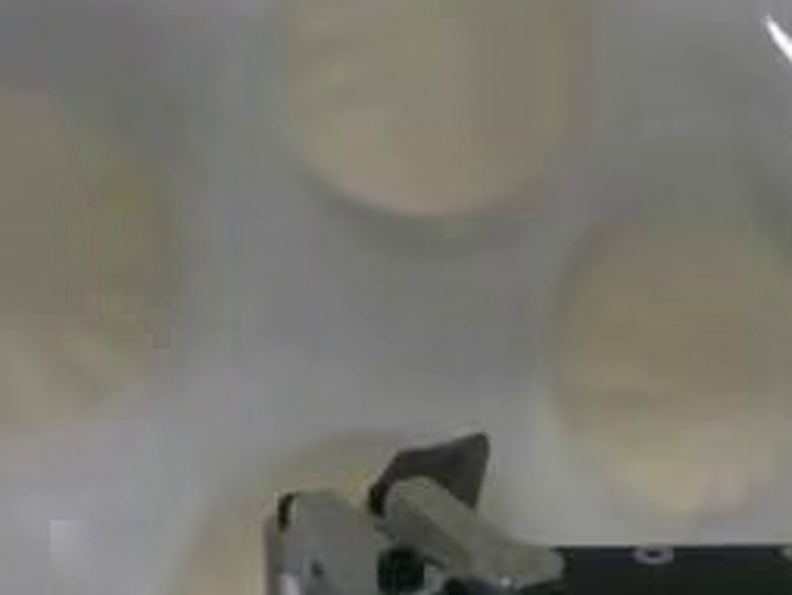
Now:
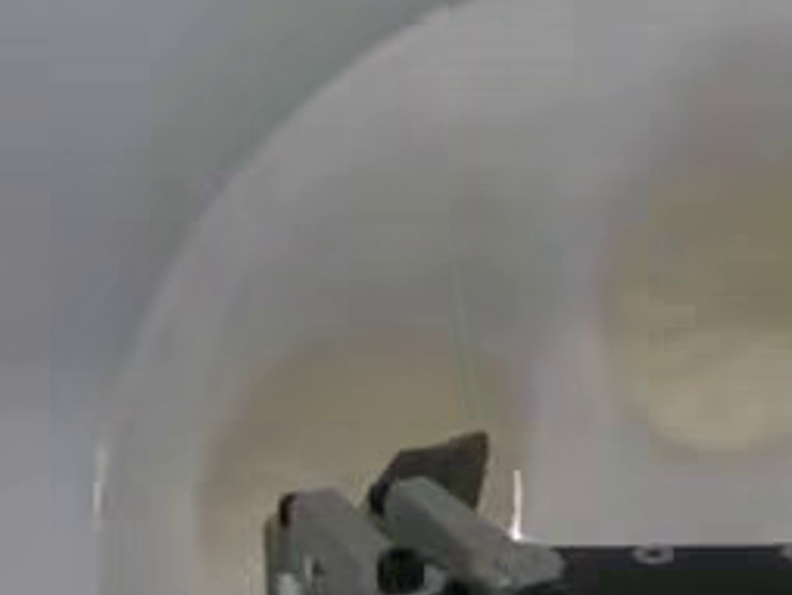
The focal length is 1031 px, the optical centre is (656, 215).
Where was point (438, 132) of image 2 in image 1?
out of view
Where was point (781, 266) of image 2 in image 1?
[496, 23]
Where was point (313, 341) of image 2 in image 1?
out of view
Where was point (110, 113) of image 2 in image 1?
out of view
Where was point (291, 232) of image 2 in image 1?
out of view
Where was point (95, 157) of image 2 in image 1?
out of view
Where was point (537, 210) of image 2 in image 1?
out of view
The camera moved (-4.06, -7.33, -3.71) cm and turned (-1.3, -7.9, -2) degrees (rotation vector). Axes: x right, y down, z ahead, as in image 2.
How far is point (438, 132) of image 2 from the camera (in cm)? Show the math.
Same point in image 1: out of view, so can't triangulate
Estimated depth ≈ 27.6 cm
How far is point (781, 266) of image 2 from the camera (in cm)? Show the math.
Same point in image 1: (496, 23)
Lens distortion: small
Corrected for the turn = (496, 23) rotated by (1.3, 7.9, 2) degrees = (646, -2)
Parallax in y = -2 - 266 = -268 px
Pixels from centre = -2 - 215 = -217 px
Depth = (focal length · move down - pixels from centre · move ahead) / parallax = (1031 · (-7.33) - (-217) · (-3.71)) / (-268) = (-7557.23 - 805.07) / (-268) = -8362.3 / (-268) = 31.2 cm
